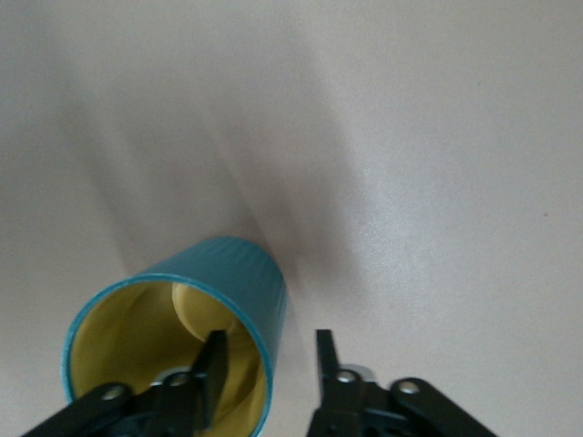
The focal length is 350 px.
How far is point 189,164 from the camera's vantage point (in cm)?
21.1

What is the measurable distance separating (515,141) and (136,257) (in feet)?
0.77

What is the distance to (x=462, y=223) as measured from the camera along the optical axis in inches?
8.05

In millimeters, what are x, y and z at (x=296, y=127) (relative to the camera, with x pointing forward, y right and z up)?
(204, 2, 53)

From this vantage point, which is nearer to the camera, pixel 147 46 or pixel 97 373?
pixel 97 373

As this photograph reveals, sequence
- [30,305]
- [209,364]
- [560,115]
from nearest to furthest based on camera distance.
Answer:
1. [209,364]
2. [560,115]
3. [30,305]

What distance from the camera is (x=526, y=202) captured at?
201mm

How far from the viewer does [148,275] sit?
12.6cm

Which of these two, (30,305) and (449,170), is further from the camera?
(30,305)

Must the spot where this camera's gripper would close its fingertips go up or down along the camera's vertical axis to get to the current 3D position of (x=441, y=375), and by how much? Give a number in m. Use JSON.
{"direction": "down", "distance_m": 0.036}

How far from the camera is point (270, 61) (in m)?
0.20

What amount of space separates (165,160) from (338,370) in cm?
15.7

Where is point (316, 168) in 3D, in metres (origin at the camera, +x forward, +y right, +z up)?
(0.206, 0.013, 0.030)

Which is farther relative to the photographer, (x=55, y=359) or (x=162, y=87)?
(x=55, y=359)

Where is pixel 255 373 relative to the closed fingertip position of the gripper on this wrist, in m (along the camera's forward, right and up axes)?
(0.010, -0.008, -0.016)

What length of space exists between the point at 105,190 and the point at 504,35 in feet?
0.81

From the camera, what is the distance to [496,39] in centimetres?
19.1

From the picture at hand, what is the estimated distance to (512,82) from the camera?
193 millimetres

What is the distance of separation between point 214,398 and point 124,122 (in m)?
0.17

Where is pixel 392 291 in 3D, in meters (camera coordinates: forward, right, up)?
(0.212, 0.059, -0.043)

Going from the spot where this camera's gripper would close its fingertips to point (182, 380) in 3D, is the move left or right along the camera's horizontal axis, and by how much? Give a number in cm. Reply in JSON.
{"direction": "left", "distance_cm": 2.6}

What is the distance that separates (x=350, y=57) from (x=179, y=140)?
110 mm

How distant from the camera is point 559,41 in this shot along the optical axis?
0.19 m

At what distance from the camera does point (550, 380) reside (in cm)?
21.2

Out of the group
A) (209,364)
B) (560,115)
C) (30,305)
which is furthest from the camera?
(30,305)

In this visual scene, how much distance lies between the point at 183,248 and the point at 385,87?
0.500ft

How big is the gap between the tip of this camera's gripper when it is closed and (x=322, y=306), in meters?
0.06
